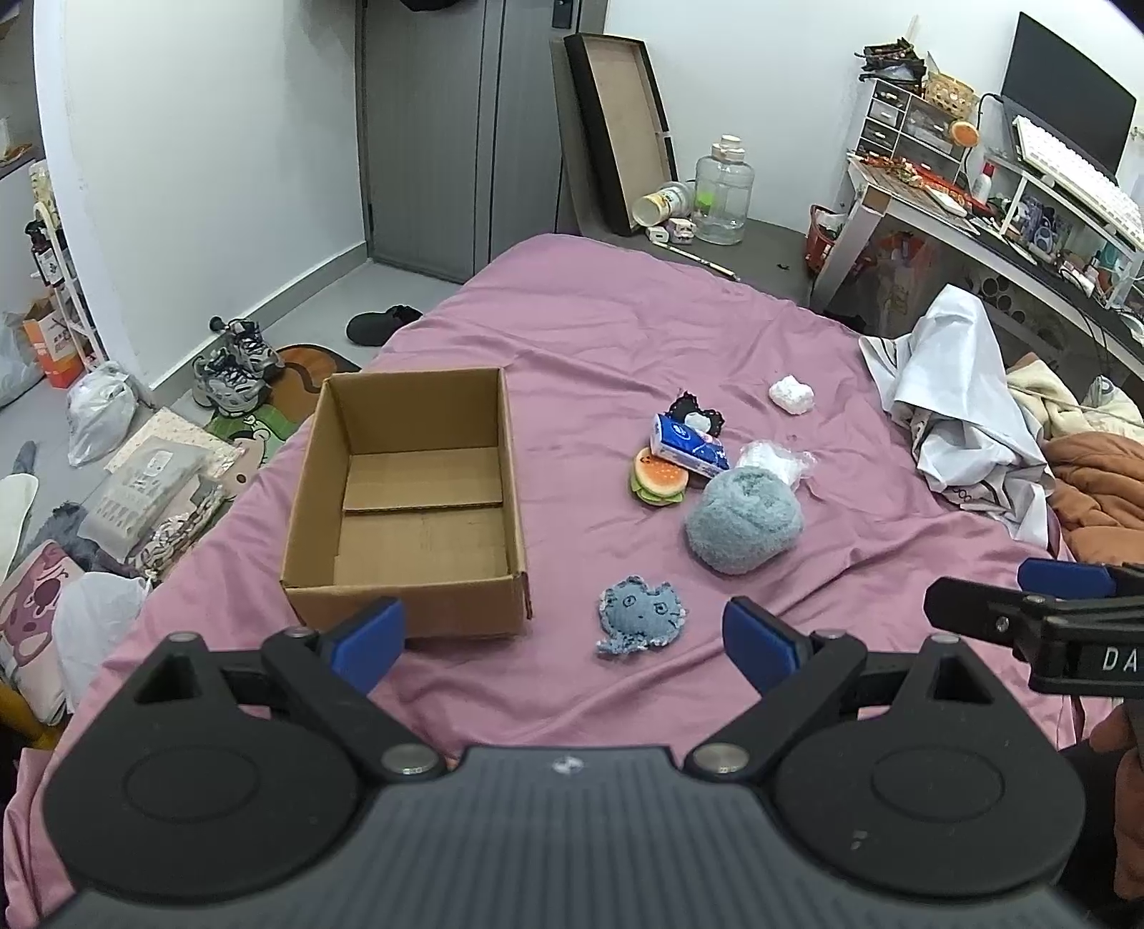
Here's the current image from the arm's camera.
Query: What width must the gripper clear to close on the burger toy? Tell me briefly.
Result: Width-wise, the burger toy comes in at 54 millimetres.
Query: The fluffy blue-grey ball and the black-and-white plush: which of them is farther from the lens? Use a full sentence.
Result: Between the fluffy blue-grey ball and the black-and-white plush, the one lying at greater depth is the black-and-white plush.
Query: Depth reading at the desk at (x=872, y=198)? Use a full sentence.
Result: The photo places the desk at a depth of 594 millimetres.
